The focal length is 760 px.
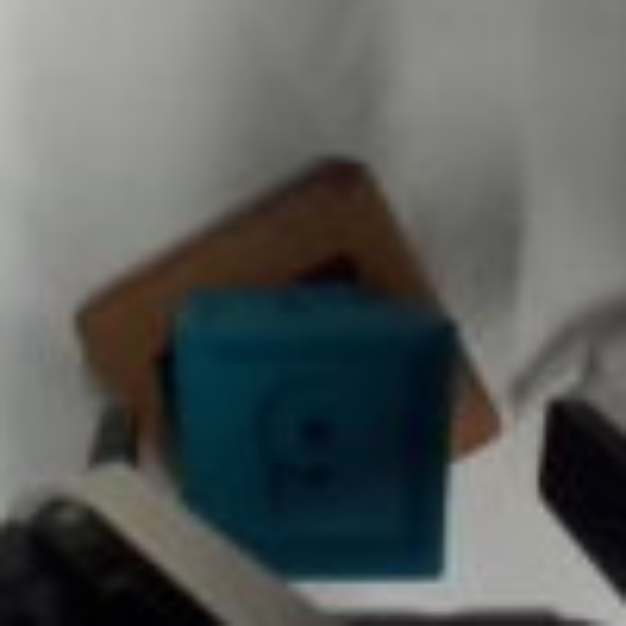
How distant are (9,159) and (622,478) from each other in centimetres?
18.0

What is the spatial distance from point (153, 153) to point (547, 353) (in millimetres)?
138

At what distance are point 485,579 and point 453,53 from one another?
169 mm

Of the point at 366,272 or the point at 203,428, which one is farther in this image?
the point at 366,272

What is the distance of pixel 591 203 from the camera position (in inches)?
9.68

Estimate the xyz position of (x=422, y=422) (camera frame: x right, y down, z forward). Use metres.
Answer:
(0.023, 0.024, 0.172)

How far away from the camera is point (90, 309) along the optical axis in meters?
0.195

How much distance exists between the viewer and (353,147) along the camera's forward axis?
23.2cm

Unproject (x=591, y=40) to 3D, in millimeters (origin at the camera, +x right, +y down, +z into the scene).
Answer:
(79, -79, 237)

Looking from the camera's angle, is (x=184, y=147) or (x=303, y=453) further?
(x=184, y=147)

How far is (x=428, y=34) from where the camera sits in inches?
9.05

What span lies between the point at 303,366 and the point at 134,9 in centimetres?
12.2

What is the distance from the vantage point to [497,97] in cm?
23.6

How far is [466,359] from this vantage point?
217 millimetres

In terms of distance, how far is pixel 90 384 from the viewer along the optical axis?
233 millimetres

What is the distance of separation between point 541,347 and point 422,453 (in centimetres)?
9.4

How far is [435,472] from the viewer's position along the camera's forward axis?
0.174m

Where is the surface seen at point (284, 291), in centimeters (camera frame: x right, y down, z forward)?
(-0.8, -0.6, 19.4)

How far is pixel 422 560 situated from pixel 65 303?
5.01 inches

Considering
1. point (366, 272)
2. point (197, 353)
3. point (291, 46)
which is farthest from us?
point (291, 46)

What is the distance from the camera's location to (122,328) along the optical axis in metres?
0.195

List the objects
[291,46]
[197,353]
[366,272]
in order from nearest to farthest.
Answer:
[197,353], [366,272], [291,46]

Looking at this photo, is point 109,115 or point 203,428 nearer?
point 203,428
